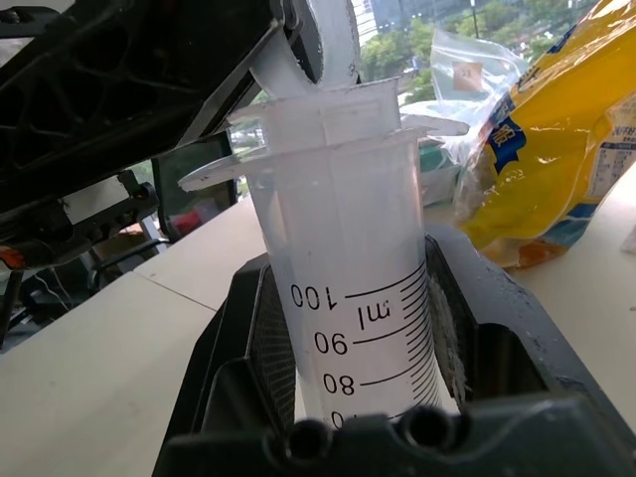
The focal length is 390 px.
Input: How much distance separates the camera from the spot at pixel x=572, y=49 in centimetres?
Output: 25.5
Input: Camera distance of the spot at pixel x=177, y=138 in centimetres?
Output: 7.2
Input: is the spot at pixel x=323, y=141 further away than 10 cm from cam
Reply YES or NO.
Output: NO
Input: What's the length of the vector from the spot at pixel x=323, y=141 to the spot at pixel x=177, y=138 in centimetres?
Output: 2.7
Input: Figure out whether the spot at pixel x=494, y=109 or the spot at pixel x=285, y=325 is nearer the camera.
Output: spot at pixel x=285, y=325
